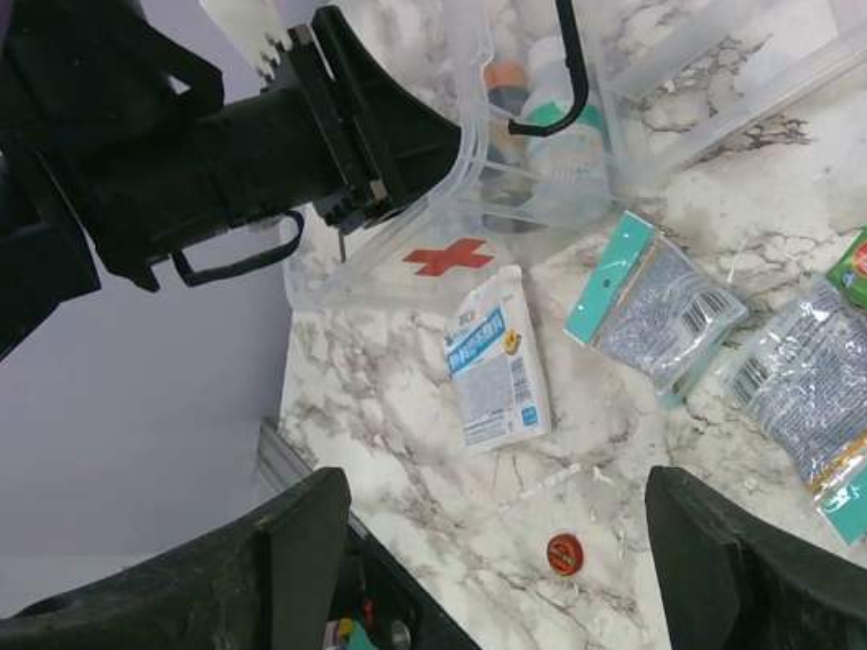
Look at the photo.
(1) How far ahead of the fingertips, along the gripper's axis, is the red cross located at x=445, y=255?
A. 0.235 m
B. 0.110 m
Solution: A
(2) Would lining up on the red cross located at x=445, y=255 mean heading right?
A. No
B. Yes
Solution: A
